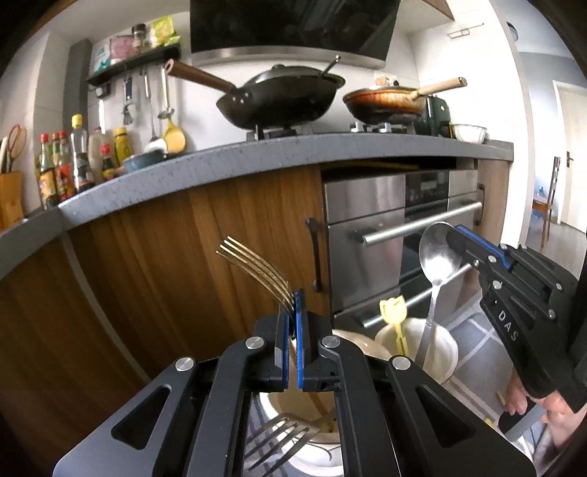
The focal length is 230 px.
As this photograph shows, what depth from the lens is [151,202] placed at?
0.288 m

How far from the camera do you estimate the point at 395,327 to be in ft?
0.599

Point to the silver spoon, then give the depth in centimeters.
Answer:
[438,257], 16.4 centimeters

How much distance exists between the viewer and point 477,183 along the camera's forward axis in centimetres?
55.5

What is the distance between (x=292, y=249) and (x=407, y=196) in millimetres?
284

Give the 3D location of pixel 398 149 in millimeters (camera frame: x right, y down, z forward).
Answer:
(199, -177, 370)

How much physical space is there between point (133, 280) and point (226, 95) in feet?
1.510

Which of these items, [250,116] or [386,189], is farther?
[250,116]

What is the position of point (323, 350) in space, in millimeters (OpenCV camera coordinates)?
(11, 40, 76)

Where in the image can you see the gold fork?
(256,264)

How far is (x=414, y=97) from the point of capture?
530mm

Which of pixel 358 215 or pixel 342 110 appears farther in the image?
pixel 342 110

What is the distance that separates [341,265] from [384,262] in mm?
123

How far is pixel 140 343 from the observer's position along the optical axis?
1.160 ft

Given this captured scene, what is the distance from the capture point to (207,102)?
701mm

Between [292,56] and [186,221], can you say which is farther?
[292,56]

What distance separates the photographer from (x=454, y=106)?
2.677 feet

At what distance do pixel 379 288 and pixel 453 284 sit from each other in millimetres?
407

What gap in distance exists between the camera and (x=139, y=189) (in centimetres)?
25.2
